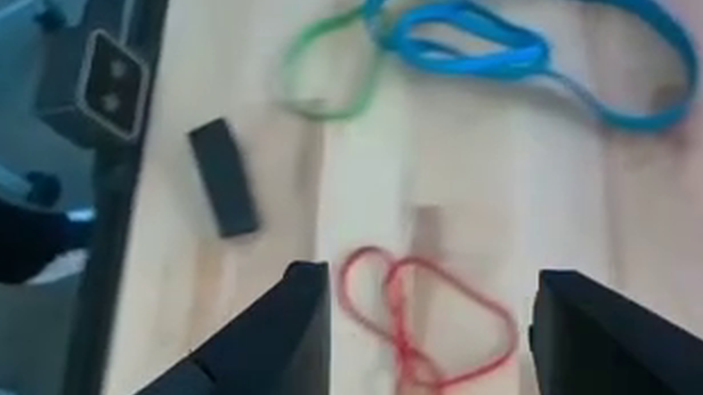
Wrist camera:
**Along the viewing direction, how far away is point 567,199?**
30.9 centimeters

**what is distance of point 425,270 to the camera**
31.5 centimeters

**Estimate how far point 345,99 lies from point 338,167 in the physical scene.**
3.5 centimeters

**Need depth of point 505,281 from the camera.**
30.5 centimeters

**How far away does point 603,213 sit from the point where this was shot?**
30.4 centimeters

